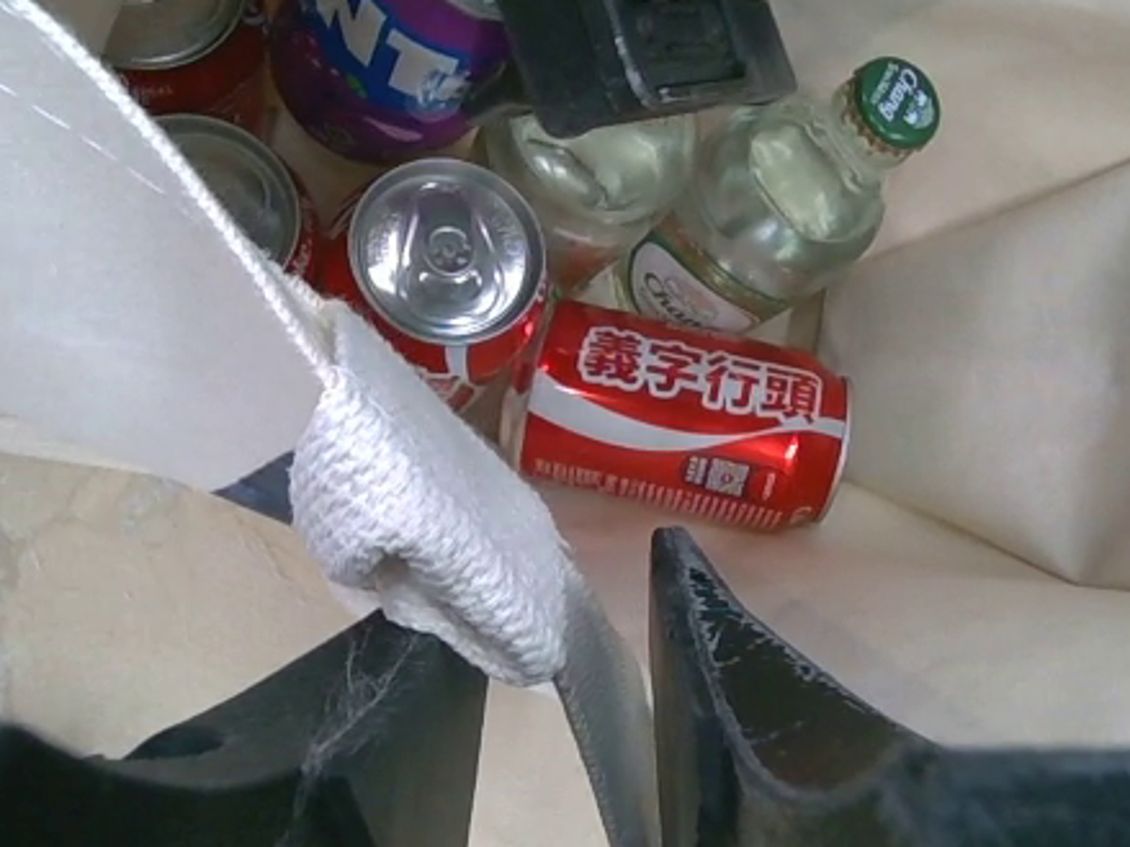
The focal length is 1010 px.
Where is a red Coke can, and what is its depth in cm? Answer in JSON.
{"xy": [714, 426], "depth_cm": 33.3}
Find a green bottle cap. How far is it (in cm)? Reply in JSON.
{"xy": [891, 91], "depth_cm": 27.0}
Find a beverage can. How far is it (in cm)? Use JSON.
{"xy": [441, 251], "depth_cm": 27.5}
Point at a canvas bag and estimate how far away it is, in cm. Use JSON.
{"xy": [1097, 335], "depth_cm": 31.5}
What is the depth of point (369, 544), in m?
0.093
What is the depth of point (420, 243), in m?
0.273
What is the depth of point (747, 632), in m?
0.102
